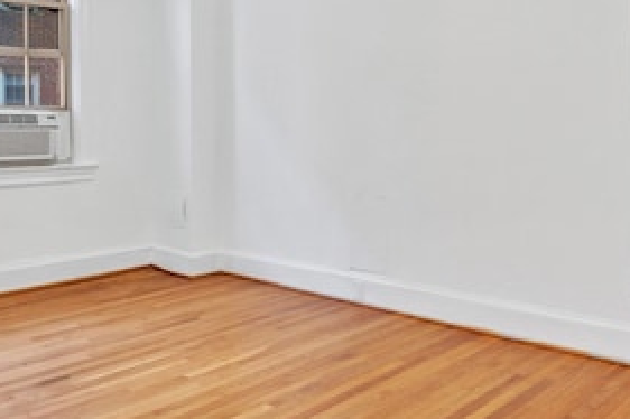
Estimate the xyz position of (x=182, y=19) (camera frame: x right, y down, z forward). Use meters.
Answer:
(-0.99, -1.44, 4.99)

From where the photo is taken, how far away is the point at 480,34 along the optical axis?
11.5ft

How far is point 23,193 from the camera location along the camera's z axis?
4787 mm

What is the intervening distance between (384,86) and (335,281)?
1298mm

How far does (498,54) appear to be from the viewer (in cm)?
344

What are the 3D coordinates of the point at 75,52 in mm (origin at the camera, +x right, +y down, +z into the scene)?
(-1745, -1165, 4965)

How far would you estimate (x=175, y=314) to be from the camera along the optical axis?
4140 millimetres

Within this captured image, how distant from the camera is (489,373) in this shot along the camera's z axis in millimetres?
3090

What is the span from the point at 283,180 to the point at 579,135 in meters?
2.18

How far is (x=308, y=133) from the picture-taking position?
4.54 metres

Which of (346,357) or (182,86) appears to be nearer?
(346,357)

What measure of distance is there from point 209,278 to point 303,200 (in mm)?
952

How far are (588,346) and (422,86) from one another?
5.36ft

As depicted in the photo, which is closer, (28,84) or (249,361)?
(249,361)

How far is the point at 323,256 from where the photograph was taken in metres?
4.52

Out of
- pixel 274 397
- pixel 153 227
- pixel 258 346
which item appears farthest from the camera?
pixel 153 227

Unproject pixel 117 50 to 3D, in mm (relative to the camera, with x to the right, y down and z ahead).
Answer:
(-1489, -1224, 5126)

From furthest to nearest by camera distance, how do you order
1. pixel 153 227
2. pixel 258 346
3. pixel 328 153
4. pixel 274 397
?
pixel 153 227 > pixel 328 153 > pixel 258 346 > pixel 274 397

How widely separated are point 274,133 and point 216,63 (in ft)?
2.60

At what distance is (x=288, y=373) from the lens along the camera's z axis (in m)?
3.19

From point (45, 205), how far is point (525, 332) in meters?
3.34

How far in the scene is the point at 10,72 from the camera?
15.6 ft

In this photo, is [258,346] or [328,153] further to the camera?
[328,153]
